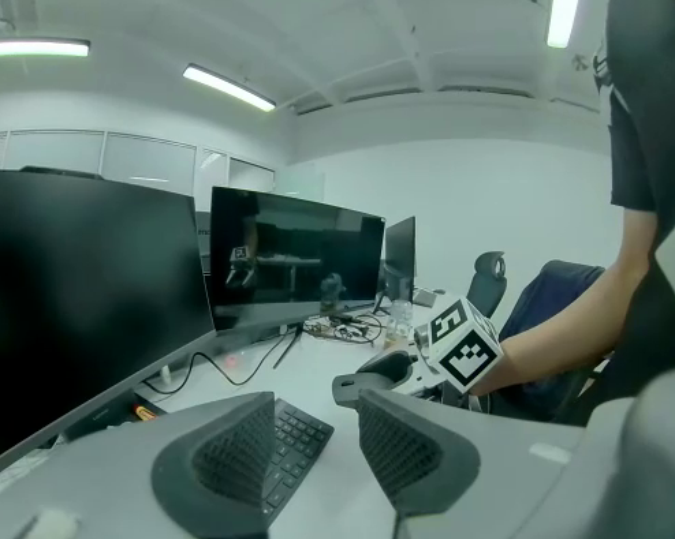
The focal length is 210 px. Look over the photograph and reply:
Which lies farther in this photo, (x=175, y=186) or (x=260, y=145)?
(x=260, y=145)

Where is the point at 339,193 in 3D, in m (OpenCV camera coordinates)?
(0.041, -1.179, 3.110)

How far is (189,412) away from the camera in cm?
6.3

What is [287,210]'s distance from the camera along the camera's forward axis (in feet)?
1.74

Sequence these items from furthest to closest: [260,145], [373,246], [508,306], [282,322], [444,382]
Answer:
[260,145], [508,306], [373,246], [282,322], [444,382]

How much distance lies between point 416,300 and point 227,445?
4.615 ft

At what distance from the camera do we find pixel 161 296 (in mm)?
291

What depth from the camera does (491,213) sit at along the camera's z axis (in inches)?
86.02

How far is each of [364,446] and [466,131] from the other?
3.35m

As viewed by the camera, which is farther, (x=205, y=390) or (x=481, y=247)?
(x=481, y=247)

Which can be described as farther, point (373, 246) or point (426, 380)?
point (373, 246)

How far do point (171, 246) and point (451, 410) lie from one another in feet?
1.49

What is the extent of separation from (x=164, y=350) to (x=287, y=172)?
145.18 inches

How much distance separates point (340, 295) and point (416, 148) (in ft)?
9.08

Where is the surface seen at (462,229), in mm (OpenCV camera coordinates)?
(1527, -503, 2348)

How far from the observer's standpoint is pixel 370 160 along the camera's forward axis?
9.422ft

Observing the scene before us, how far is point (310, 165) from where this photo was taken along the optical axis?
10.813ft

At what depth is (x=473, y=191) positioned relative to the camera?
7.460 ft

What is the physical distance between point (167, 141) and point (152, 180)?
0.55 m

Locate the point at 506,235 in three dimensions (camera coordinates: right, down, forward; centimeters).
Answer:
(199.5, -43.9, 210.7)

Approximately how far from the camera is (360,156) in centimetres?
294.5

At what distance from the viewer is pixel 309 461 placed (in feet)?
0.80

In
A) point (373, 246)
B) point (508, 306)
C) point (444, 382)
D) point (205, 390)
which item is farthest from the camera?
point (508, 306)
